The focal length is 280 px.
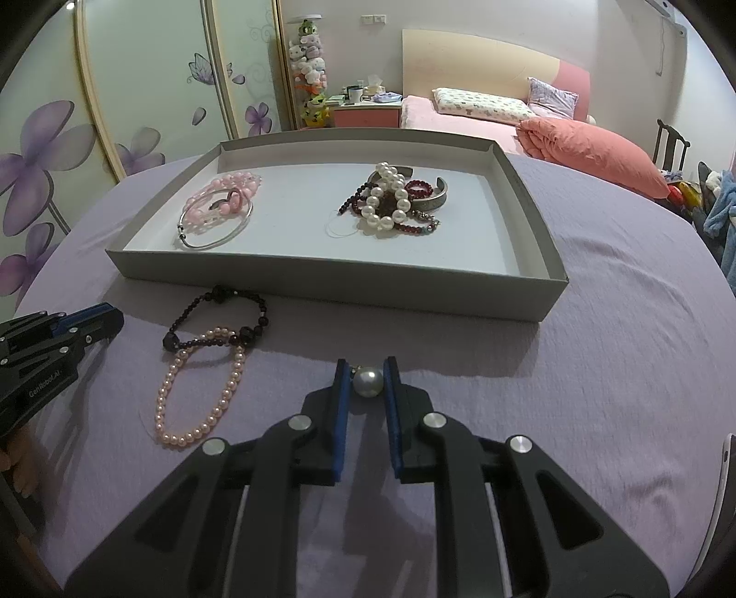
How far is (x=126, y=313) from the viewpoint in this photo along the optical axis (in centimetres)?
15.6

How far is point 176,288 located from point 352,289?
0.132 metres

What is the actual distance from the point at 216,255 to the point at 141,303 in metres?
0.095

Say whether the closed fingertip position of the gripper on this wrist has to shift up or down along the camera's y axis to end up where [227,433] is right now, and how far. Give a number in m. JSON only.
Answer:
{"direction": "down", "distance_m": 0.025}

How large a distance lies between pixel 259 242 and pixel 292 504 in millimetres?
177

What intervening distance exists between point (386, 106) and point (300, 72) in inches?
26.62

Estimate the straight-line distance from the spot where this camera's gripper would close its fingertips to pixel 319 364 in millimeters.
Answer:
24

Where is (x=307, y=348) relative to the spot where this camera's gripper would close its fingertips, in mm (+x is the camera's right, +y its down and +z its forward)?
(-31, -12, 8)

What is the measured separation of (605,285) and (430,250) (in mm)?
139

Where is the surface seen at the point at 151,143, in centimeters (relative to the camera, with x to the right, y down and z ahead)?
(-83.0, -60.2, 72.2)

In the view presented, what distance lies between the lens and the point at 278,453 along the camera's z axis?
0.064 m

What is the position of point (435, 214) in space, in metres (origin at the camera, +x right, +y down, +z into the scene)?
(0.052, -0.065, 0.203)

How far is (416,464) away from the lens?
0.215ft

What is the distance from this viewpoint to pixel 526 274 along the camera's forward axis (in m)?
0.156

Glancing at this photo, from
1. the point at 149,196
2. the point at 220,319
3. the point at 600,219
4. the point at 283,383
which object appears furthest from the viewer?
the point at 149,196

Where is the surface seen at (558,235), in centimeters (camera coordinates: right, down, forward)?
(15.7, -5.3, 18.8)

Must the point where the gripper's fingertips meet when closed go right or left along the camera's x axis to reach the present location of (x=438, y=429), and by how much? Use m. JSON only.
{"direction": "right", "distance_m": 0.019}

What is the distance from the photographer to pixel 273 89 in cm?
148.9

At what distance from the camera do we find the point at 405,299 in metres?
0.139

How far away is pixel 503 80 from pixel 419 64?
60.7cm

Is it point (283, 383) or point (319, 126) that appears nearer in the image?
point (283, 383)

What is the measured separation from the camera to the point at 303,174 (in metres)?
0.258

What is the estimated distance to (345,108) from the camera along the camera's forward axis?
5.010 feet

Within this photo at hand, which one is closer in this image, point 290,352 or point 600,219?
point 290,352

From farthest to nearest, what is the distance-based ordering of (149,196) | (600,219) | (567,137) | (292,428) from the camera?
(567,137) → (149,196) → (600,219) → (292,428)

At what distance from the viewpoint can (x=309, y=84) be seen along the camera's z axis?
150.5 cm

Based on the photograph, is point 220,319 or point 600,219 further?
point 600,219
